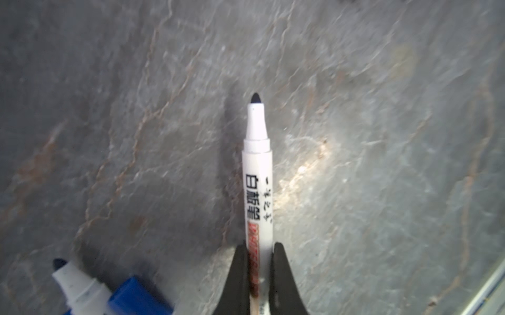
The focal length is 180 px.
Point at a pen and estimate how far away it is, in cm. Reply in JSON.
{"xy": [256, 153], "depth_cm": 7.4}
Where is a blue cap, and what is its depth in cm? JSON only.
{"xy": [130, 301], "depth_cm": 8.9}
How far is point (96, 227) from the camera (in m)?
0.090
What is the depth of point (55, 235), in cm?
8.7
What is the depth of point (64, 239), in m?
0.088
